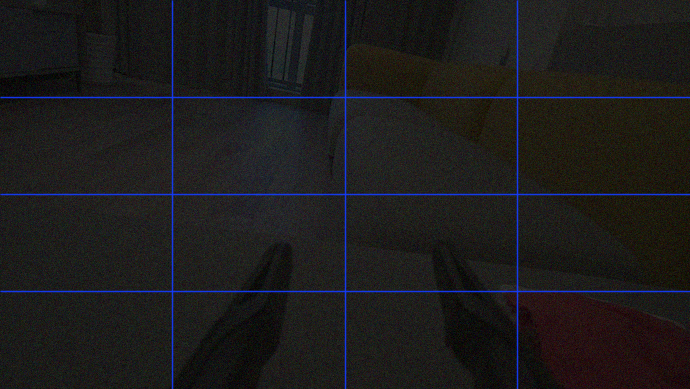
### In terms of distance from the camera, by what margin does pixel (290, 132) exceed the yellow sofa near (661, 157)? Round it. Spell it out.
six feet

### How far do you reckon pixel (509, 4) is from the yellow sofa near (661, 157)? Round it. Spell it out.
six feet

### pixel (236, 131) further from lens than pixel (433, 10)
no

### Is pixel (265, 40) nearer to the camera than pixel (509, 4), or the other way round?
pixel (509, 4)

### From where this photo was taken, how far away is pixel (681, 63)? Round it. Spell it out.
three feet

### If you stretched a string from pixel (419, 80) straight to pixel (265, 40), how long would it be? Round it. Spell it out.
five feet

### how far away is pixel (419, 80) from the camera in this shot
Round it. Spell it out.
nine feet

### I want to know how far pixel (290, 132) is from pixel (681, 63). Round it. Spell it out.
seven feet

